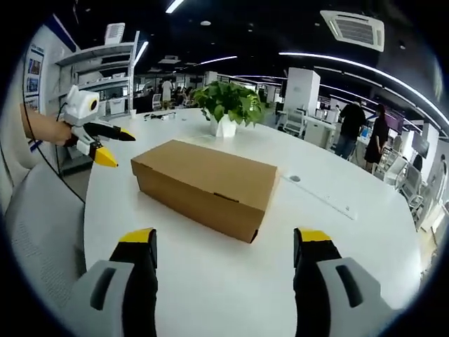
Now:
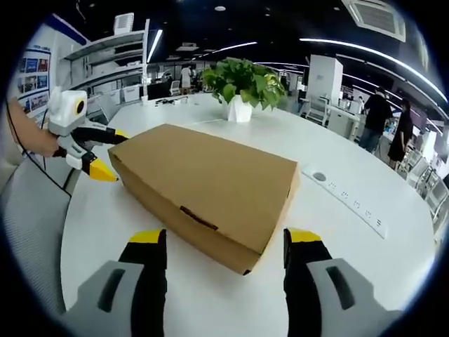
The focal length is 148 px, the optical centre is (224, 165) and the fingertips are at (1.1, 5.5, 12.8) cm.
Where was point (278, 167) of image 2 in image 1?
[262, 170]
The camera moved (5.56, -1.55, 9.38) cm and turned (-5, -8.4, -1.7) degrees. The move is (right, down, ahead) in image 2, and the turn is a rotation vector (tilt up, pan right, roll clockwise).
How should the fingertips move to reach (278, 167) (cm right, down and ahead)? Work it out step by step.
In image 1: (262, 170)
Lens distortion: small
Corrected for the turn = (262, 170) rotated by (5, 8.4, 1.7) degrees = (286, 158)
Shift in y = 158 − 167 = -9 px, too small to triangulate
Depth ≈ 18.5 cm
Right of the camera ≈ 7.1 cm
Down from the camera ≈ 0.2 cm
From the fingertips = (right, down, depth) − fingertips = (7.1, 0.2, 18.5) − (1.1, 5.5, 12.8) = (6.0, -5.3, 5.7) cm
Is that point where the fingertips would close? no
